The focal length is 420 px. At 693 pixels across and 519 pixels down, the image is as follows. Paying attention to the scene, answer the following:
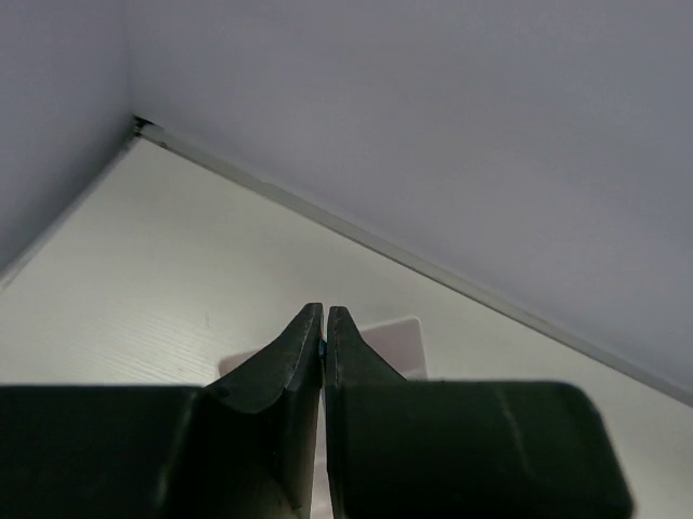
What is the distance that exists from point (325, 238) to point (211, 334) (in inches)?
7.86

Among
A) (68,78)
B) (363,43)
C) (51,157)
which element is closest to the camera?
(363,43)

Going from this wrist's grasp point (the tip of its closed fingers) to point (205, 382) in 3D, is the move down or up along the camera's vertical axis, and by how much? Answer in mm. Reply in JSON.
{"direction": "down", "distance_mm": 105}

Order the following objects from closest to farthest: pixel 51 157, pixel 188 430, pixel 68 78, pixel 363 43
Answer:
pixel 188 430 < pixel 363 43 < pixel 68 78 < pixel 51 157

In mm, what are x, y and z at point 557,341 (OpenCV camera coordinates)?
(321, 113, 630)

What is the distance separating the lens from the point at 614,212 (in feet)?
1.526

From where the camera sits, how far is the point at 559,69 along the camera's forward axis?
370 millimetres

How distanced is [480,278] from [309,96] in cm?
35.2

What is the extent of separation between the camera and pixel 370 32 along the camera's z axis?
1.303 feet

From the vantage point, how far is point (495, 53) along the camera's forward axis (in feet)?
1.233

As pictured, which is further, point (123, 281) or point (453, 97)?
point (123, 281)

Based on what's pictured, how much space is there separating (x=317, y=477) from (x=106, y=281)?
47.1 cm

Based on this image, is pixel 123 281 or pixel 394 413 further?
pixel 123 281

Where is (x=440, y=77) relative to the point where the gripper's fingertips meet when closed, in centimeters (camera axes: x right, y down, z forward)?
(10.1, -20.1, 26.0)

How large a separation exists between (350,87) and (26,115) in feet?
1.050

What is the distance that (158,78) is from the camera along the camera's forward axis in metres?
0.524

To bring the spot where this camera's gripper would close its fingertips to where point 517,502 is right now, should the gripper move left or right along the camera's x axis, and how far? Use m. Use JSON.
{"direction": "right", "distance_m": 0.018}

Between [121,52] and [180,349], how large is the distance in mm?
359

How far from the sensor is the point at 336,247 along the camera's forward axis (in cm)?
57.8

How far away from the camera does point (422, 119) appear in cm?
45.1

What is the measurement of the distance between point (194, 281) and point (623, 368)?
64.2 cm

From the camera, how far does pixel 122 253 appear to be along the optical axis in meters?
0.478

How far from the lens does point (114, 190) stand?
51.1cm

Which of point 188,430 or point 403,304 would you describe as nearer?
point 188,430

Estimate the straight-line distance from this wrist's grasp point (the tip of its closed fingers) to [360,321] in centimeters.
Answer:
39.2

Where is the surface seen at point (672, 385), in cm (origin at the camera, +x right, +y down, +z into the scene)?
(52.6, 19.0, 66.5)

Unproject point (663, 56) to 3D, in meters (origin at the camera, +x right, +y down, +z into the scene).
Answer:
(0.258, -0.169, 0.337)
